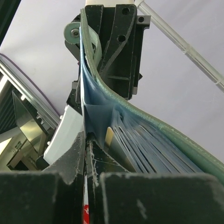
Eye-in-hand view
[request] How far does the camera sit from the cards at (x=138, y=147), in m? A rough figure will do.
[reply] roughly 0.13 m
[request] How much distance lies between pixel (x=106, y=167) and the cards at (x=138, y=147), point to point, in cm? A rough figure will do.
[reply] roughly 5 cm
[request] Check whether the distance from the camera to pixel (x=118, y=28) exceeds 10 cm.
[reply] yes
